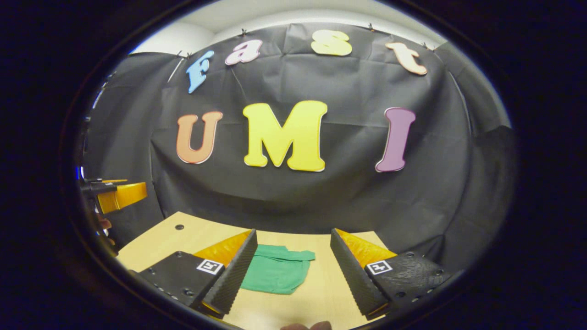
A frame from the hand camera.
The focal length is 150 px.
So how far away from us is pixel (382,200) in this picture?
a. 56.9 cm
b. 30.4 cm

a

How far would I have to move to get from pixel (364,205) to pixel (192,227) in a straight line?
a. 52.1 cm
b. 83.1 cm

b

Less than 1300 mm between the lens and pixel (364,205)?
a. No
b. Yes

b

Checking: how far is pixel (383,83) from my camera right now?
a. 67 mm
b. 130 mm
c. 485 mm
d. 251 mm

c

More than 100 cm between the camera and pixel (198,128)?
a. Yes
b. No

b

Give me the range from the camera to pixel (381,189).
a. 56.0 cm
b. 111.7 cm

a

